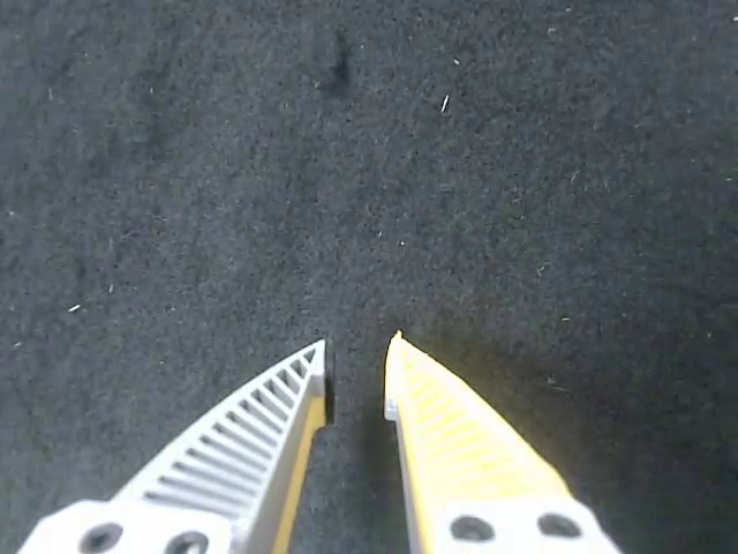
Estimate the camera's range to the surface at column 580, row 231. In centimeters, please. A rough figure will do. Depth: 15 centimeters.
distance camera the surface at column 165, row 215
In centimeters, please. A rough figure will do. Maybe 16 centimeters.
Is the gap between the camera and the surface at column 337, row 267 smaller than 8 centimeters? No
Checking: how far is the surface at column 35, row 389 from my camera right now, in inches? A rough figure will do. Roughly 6 inches.
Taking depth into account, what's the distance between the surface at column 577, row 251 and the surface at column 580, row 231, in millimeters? Roughly 6 millimeters.
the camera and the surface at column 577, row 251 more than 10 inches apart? No
